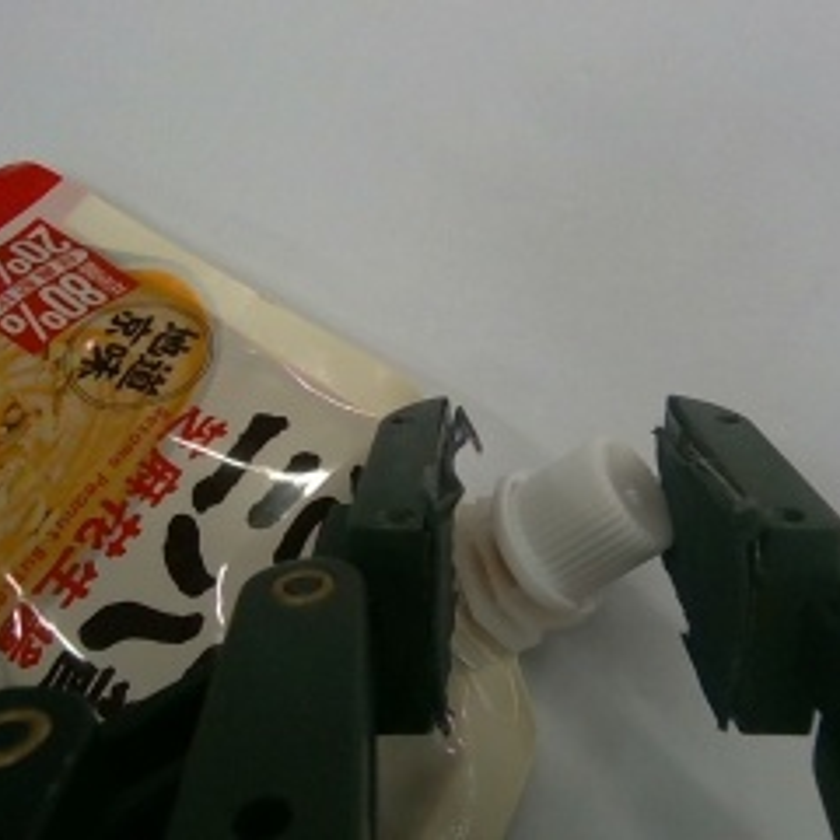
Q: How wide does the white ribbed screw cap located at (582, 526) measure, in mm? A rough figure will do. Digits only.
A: 21
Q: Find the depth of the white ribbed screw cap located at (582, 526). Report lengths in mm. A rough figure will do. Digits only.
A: 91
